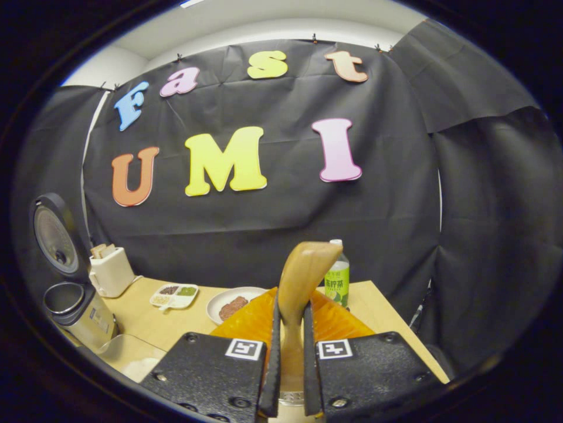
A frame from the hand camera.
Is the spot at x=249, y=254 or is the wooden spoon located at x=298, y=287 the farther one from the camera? the spot at x=249, y=254
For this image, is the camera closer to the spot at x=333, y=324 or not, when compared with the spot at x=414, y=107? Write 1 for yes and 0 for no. 1
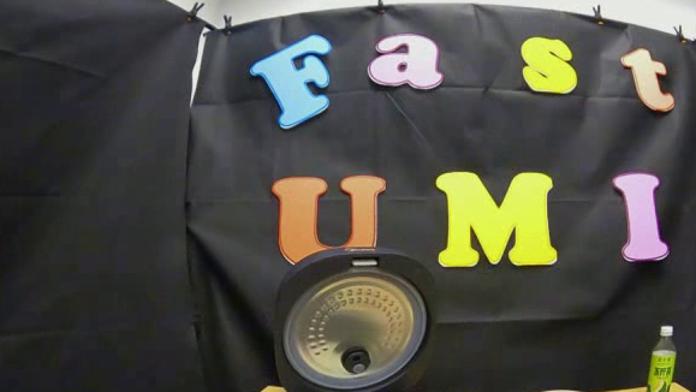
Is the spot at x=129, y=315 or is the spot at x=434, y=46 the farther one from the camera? the spot at x=434, y=46
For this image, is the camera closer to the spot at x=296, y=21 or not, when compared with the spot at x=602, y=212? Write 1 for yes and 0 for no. 0
